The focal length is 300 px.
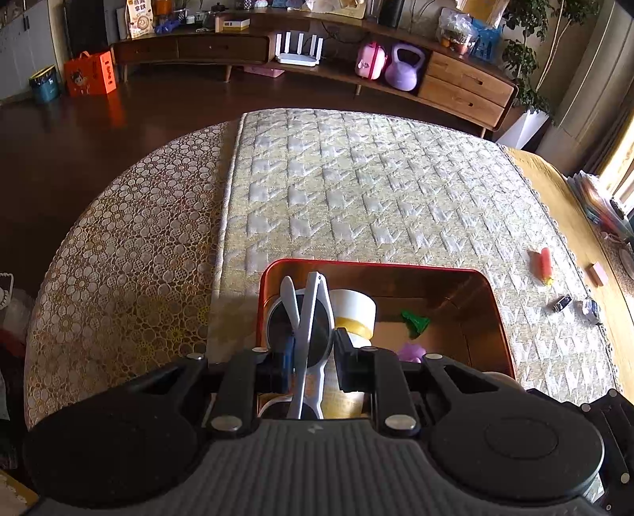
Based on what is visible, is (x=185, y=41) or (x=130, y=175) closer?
(x=130, y=175)

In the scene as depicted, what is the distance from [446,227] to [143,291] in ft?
1.101

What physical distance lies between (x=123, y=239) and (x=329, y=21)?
1.527 metres

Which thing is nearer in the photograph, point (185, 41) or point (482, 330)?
point (482, 330)

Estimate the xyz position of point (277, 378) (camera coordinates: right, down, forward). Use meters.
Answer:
(-0.012, 0.037, 0.092)

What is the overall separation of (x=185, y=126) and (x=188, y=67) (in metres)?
0.833

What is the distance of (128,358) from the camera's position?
0.204m

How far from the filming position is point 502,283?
296 mm

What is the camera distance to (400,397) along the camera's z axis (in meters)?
0.068

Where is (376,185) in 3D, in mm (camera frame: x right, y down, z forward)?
(77, -98, 353)

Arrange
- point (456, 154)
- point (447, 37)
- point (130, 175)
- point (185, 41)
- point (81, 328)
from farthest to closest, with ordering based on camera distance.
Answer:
point (185, 41) > point (447, 37) > point (456, 154) > point (130, 175) > point (81, 328)

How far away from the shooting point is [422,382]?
86mm

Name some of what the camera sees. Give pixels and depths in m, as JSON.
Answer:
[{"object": "red tin box", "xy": [380, 268], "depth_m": 0.210}, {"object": "woven cloth", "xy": [377, 190], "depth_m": 0.347}, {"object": "low sideboard", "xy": [317, 59], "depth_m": 1.380}]

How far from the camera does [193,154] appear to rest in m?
0.353

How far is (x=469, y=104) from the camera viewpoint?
1266mm

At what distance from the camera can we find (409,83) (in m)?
1.286

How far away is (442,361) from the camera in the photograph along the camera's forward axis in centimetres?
8.8

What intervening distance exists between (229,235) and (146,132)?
1.286 m
